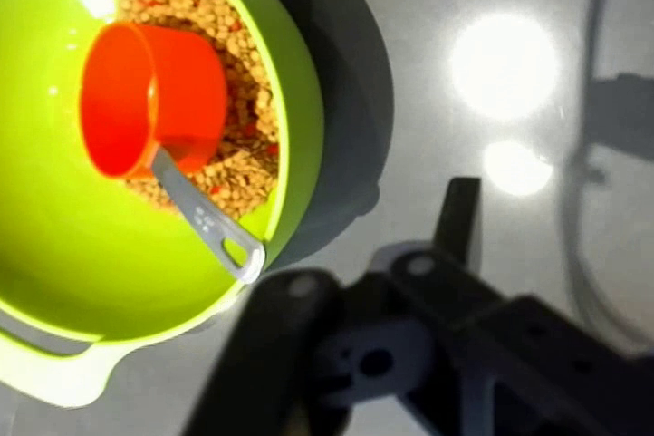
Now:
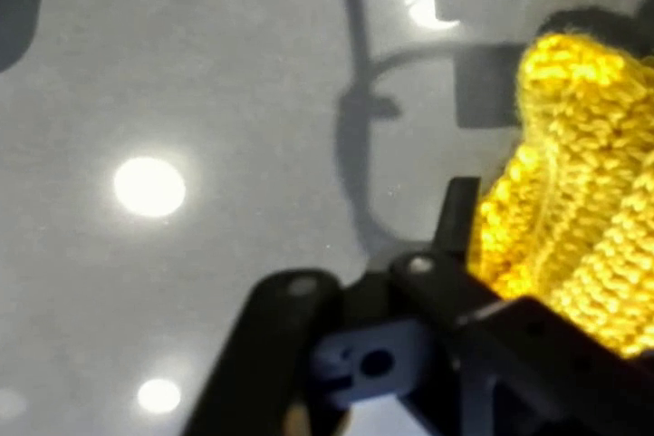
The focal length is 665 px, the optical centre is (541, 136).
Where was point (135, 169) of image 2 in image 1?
hidden
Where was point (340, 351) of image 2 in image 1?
on the gripper
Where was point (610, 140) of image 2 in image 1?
out of view
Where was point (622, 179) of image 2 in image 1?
out of view
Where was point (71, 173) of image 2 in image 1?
hidden
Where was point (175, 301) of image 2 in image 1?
out of view
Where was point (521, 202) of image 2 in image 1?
out of view
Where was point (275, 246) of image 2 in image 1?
out of view
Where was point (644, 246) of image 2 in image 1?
out of view
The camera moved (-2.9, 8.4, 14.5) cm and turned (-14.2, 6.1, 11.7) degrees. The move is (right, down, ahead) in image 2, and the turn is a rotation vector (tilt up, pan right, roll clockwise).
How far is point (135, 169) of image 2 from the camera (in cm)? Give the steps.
Same point in image 1: hidden, so can't triangulate
Depth by eye ≈ 24.3 cm
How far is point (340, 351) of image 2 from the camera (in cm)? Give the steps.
Same point in image 1: it moves with the camera, so can't triangulate
Depth by eye ≈ 10.7 cm
